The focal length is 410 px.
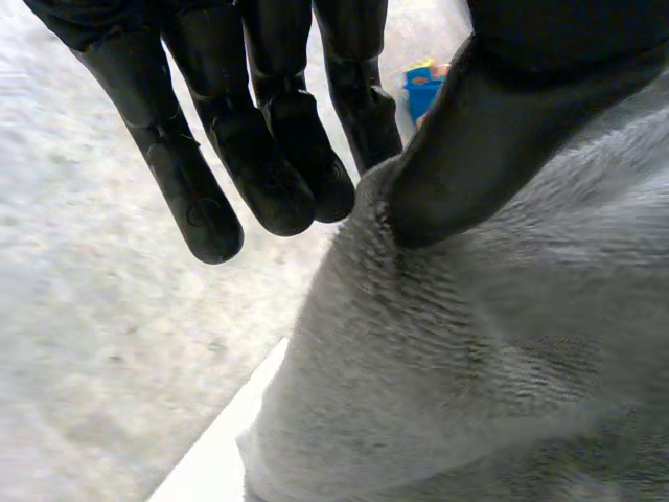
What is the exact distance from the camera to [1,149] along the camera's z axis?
489 millimetres

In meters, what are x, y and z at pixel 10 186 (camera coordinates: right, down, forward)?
(-0.385, -0.081, 0.482)

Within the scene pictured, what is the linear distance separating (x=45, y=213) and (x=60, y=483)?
0.31 meters

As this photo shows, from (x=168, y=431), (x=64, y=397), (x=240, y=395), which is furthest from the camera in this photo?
(x=240, y=395)

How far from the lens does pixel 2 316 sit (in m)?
0.44

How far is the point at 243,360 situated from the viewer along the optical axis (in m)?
0.62

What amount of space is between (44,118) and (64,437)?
1.309 ft

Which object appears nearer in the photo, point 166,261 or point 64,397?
point 64,397

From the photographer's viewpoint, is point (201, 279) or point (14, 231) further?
point (201, 279)

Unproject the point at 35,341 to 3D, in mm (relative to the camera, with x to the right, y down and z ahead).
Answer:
(-333, 96, 450)

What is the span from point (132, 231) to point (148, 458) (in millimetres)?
294

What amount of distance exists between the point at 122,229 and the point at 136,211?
0.04 meters

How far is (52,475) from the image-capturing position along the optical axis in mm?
423

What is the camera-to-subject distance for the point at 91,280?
0.51 metres

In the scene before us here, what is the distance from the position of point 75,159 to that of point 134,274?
173mm

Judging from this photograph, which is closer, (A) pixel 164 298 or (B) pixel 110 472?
(B) pixel 110 472

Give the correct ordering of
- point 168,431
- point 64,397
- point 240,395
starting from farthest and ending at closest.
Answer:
1. point 240,395
2. point 168,431
3. point 64,397

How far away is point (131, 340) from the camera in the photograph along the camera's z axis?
520 mm

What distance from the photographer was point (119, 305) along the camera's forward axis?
52.5cm

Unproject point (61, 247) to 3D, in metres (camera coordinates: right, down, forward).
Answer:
(-0.336, -0.009, 0.498)

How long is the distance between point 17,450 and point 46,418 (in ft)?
0.11

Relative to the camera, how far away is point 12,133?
0.50 metres

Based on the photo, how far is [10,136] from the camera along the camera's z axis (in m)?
0.50
